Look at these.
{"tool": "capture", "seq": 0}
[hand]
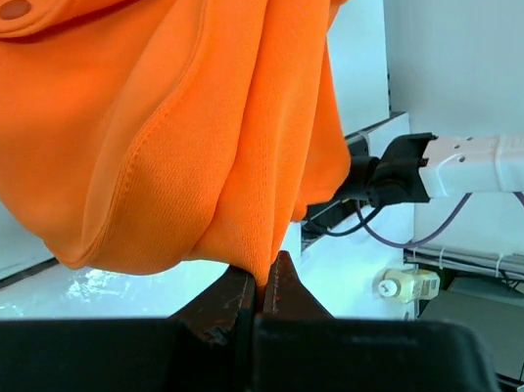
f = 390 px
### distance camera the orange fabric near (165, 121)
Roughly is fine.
~12 centimeters.

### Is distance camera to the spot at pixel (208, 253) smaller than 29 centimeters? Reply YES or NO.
YES.

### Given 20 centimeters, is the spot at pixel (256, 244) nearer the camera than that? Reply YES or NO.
YES.

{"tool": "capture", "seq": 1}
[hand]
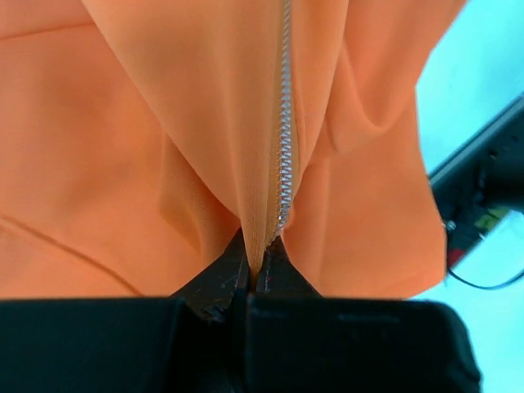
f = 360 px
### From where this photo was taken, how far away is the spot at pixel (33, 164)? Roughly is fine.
~20 centimeters.

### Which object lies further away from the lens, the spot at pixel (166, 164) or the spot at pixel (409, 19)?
The spot at pixel (409, 19).

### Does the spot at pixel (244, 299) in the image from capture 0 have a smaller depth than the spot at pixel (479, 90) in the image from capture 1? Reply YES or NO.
YES.

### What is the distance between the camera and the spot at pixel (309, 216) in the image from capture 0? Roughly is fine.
~54 centimeters.

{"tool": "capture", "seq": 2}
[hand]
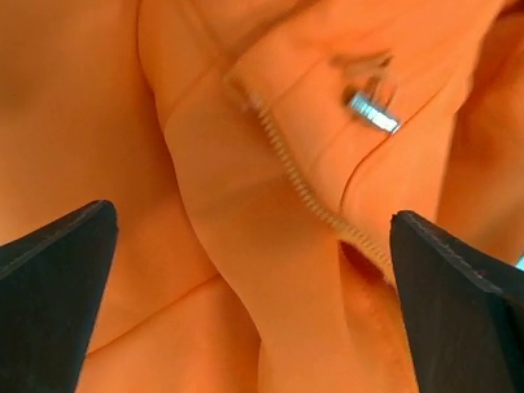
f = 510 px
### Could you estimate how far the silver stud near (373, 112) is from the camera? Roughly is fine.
~18 centimeters.

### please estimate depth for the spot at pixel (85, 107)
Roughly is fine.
~19 centimeters.

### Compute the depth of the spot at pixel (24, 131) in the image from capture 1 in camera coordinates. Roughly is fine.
~19 centimeters.

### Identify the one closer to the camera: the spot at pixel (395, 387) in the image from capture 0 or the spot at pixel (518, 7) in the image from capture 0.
The spot at pixel (395, 387) in the image from capture 0.

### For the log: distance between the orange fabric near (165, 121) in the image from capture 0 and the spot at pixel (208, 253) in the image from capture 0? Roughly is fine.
~4 centimeters.

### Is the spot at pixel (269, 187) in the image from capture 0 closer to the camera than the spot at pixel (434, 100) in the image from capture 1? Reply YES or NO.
YES.

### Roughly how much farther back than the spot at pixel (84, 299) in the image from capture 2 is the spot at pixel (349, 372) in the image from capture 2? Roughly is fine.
~10 centimeters.

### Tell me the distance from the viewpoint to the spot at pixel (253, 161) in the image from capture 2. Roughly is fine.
~19 centimeters.

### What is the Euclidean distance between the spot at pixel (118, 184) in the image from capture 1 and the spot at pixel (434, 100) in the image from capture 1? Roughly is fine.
~29 centimeters.

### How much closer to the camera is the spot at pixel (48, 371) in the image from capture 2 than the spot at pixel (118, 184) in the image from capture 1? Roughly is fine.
10 centimeters.

